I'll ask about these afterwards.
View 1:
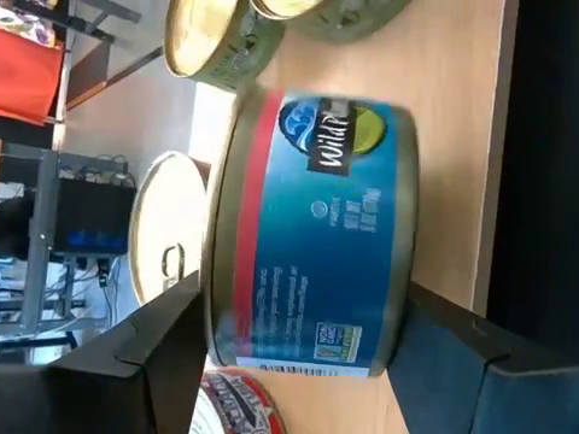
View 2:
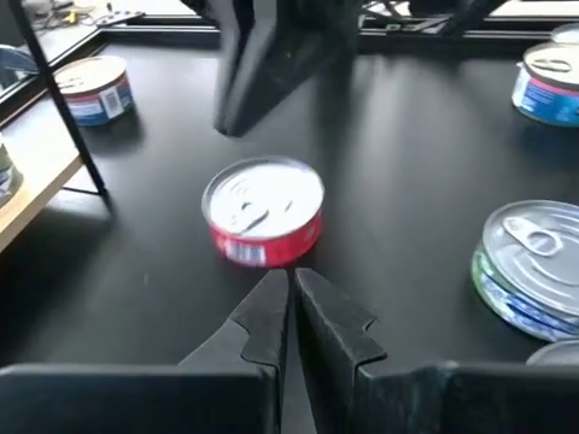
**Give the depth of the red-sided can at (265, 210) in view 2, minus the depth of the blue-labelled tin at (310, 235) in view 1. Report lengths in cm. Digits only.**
17.8

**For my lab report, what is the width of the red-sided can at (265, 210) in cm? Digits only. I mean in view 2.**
7.8

